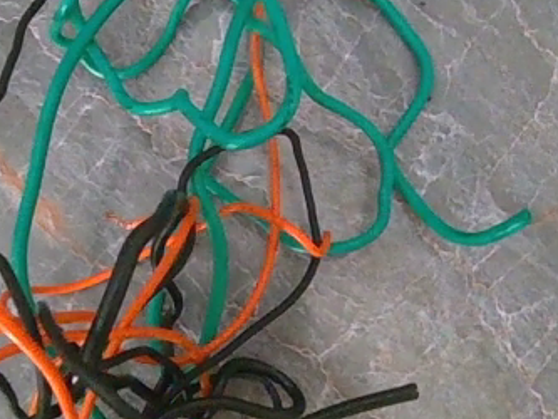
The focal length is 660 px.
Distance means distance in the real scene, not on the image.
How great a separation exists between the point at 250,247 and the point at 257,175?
17 mm

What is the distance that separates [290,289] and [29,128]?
0.244ft

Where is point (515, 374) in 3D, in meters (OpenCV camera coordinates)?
(0.054, 0.038, 0.153)

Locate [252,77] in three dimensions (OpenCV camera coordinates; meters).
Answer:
(-0.007, -0.032, 0.160)

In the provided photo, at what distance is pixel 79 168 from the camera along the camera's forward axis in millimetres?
155

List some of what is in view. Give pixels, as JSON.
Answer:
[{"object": "green cable", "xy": [253, 79]}]

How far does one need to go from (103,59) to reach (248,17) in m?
0.036

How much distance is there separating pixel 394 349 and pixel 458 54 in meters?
0.073

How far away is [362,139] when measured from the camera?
0.160m

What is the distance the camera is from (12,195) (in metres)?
0.154

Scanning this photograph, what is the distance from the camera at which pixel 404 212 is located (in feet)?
0.517

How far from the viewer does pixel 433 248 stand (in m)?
0.156

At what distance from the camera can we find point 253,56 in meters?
0.160

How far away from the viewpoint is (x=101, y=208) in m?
0.154

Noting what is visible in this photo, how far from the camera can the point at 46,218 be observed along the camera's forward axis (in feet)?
0.502
